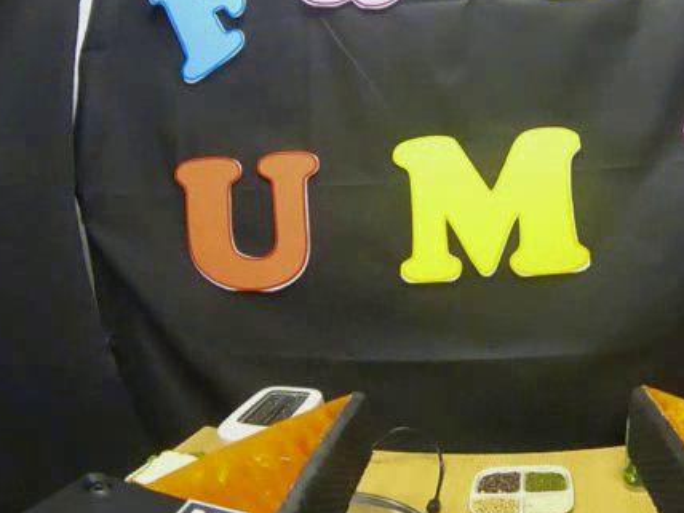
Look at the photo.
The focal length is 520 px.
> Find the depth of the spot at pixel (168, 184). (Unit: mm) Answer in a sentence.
The spot at pixel (168, 184) lies at roughly 1057 millimetres from the camera.
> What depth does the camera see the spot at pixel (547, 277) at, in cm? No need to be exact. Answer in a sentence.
Measured from the camera, the spot at pixel (547, 277) is 84 centimetres away.
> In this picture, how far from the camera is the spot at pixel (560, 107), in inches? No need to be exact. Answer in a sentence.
Relative to the camera, the spot at pixel (560, 107) sits at a depth of 31 inches.
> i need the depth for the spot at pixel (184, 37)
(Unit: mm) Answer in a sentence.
The spot at pixel (184, 37) has a depth from the camera of 1001 millimetres.
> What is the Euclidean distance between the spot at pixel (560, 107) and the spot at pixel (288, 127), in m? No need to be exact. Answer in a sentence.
Measured point to point, the spot at pixel (560, 107) and the spot at pixel (288, 127) are 0.51 metres apart.
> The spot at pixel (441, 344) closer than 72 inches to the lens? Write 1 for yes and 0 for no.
1
